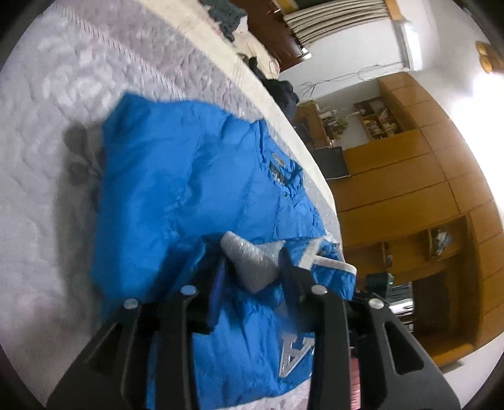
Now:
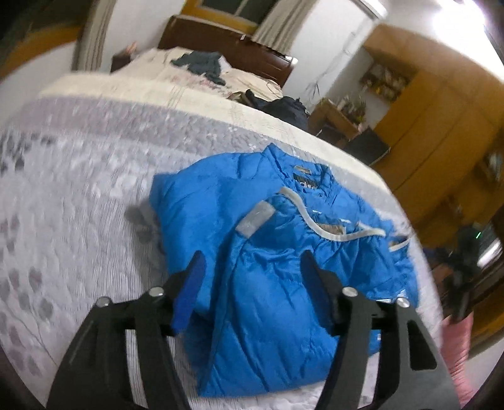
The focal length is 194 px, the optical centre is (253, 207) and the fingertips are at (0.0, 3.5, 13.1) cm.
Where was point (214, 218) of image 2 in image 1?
[181, 185]
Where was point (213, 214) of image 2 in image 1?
[181, 179]
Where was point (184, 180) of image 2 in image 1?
[162, 116]
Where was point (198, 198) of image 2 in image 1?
[170, 149]
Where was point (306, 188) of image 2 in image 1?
[276, 181]
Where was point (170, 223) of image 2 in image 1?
[124, 170]
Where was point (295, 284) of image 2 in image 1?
[249, 308]
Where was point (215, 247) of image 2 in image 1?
[170, 227]
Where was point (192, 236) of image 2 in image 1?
[147, 201]
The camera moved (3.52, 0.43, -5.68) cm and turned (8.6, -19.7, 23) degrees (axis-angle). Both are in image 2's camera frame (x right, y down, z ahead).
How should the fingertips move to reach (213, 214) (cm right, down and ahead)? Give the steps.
Same point in image 1: (181, 179)
Lens distortion: small
With the camera's turn undone = (181, 179) rotated by (-8.6, 19.7, -23) degrees = (250, 224)
Shift in x = 250 − 213 = 37 px
Pixels from centre = 250 − 253 = -3 px
Depth = (focal length × move right − pixels from centre × move ahead) ÷ shift = (194 × 3.52 − (-3) × (-5.68)) ÷ 37 = (682.88 − 17.04) ÷ 37 = 665.84 ÷ 37 = 18.0 cm
Right of the camera = (x − centre x) × depth ÷ focal length = (213 − 253) × 18.0 ÷ 194 = -3.7 cm
Down from the camera = (y − centre y) × depth ÷ focal length = (214 − 207) × 18.0 ÷ 194 = 0.6 cm
From the fingertips = (right, down, depth) − fingertips = (-3.7, 0.6, 18.0) − (0.0, 3.5, 13.1) = (-3.7, -2.9, 4.9) cm
Between the fingers? no
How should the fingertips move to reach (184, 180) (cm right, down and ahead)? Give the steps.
Same point in image 1: (162, 116)
Lens distortion: too large to triangulate
Depth ≈ 18.7 cm
Right of the camera ≈ -7.0 cm
Down from the camera ≈ -2.7 cm
From the fingertips = (right, down, depth) − fingertips = (-7.0, -2.7, 18.7) − (0.0, 3.5, 13.1) = (-7.0, -6.2, 5.6) cm
Between the fingers? no
